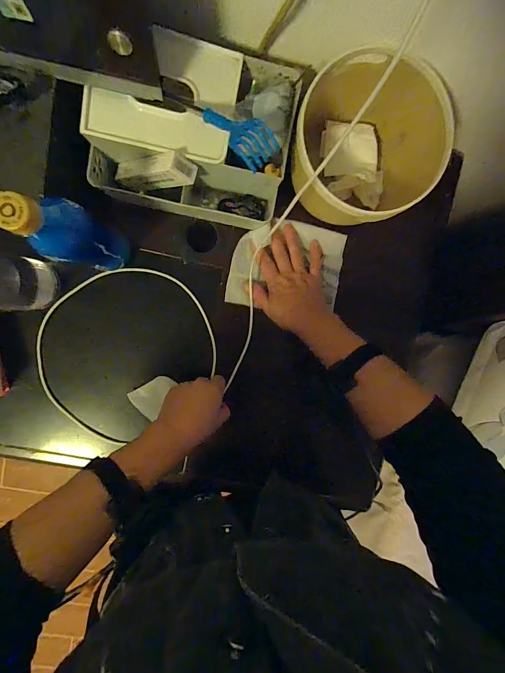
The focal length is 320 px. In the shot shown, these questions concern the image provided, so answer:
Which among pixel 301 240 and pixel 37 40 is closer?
pixel 37 40

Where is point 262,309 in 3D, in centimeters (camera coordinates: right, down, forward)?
(1.5, -4.0, 47.6)

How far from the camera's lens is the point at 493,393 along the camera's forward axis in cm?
68.8

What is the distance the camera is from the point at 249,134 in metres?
0.31

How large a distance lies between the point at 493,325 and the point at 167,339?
649mm

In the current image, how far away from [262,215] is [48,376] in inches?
15.49

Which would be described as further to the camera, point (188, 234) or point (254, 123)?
point (188, 234)

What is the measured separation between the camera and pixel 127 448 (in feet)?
1.23

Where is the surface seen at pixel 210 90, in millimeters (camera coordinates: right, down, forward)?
(-47, -271, 358)

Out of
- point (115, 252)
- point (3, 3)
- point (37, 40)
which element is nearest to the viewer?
point (3, 3)

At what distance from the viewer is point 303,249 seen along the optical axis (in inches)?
19.09

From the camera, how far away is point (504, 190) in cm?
63.5

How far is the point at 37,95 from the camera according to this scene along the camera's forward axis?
331 mm

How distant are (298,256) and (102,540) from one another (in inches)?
16.61

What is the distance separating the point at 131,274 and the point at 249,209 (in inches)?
8.71

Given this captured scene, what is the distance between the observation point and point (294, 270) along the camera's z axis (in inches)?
18.81

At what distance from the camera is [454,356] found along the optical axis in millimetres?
706

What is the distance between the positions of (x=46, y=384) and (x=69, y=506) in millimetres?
224

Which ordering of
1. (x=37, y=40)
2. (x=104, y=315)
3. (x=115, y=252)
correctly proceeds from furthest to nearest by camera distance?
(x=104, y=315), (x=115, y=252), (x=37, y=40)

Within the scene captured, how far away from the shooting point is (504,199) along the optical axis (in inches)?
25.20

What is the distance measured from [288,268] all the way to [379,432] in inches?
9.96

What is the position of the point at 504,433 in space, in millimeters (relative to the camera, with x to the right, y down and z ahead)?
(538, 206, 693)

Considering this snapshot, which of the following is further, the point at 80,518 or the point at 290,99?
the point at 290,99
